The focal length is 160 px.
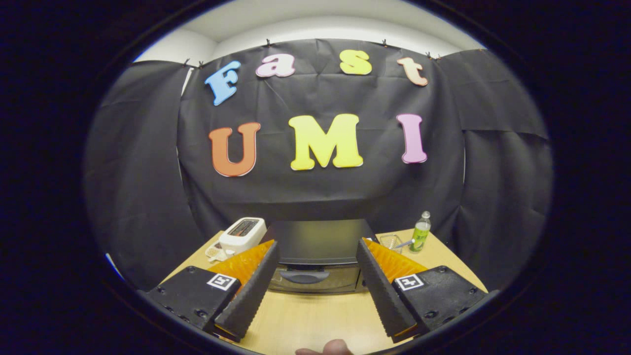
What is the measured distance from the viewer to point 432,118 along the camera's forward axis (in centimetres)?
72.7

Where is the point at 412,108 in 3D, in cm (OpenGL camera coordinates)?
(54.7, 48.6, -72.9)

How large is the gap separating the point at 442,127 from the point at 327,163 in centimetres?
82.2

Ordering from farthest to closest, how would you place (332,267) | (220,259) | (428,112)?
(428,112) → (220,259) → (332,267)

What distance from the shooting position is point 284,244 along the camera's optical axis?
38.2 centimetres

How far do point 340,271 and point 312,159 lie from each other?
1.919 ft

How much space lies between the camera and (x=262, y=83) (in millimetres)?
711

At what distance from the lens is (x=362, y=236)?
1.342 ft

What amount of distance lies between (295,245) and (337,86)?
88.5 centimetres

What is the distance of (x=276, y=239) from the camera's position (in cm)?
40.0

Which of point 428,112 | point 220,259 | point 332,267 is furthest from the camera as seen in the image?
point 428,112

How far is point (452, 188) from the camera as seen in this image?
78.0cm

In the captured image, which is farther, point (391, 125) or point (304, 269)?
point (391, 125)

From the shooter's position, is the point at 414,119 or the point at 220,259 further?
the point at 414,119

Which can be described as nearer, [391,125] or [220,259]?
[220,259]

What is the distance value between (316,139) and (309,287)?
0.698 metres

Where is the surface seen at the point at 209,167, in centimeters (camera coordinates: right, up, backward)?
(-62.3, 7.7, -73.7)

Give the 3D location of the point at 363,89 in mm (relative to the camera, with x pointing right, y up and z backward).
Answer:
(243, 583, -737)

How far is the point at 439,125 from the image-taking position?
74.5 centimetres

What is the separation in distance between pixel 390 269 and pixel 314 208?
70.0 centimetres

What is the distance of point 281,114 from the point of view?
739 millimetres

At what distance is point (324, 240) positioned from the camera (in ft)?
1.310

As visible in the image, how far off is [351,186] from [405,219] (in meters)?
0.411
